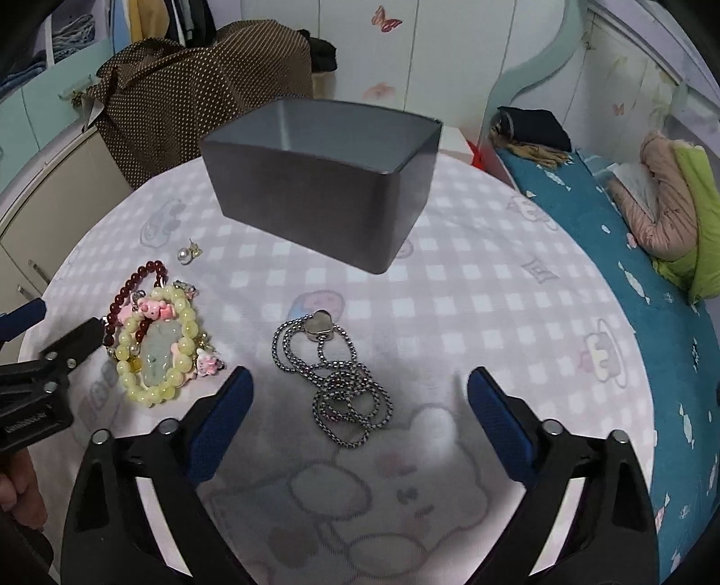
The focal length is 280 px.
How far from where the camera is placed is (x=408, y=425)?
11.6cm

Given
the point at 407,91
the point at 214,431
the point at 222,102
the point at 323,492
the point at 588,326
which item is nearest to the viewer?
the point at 214,431

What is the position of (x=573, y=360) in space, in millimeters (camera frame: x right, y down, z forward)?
(132, 42, 130)

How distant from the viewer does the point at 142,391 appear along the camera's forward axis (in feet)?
0.366

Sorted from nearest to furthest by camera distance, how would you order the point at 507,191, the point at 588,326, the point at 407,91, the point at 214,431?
1. the point at 214,431
2. the point at 588,326
3. the point at 507,191
4. the point at 407,91

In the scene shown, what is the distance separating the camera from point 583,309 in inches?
5.97

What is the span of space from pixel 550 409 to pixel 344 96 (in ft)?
4.388

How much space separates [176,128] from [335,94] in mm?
825

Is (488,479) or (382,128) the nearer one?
(488,479)

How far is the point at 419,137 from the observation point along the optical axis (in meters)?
0.172

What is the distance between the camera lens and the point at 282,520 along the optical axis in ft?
0.288

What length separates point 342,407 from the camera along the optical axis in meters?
0.121

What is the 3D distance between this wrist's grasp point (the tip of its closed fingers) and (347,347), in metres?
0.015

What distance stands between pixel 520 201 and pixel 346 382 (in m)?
0.222

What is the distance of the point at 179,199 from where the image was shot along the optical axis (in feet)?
0.713

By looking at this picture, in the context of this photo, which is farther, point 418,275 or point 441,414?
point 418,275

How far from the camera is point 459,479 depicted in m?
0.099

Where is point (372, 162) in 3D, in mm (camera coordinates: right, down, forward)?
(10, -106, 209)

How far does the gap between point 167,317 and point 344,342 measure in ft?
0.354

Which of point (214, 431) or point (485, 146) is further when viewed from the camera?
point (485, 146)

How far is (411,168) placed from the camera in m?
0.130

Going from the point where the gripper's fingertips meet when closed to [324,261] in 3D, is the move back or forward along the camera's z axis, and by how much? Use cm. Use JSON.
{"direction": "forward", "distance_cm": 4.2}

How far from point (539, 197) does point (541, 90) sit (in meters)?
0.660

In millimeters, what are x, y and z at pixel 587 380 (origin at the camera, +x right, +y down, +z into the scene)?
(141, 54, 122)

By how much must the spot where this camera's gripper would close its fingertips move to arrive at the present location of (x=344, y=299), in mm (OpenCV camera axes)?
(-9, -33, 26)

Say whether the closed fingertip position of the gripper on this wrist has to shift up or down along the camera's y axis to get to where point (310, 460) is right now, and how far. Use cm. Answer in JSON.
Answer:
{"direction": "down", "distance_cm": 3.8}

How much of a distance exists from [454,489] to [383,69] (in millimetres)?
1330
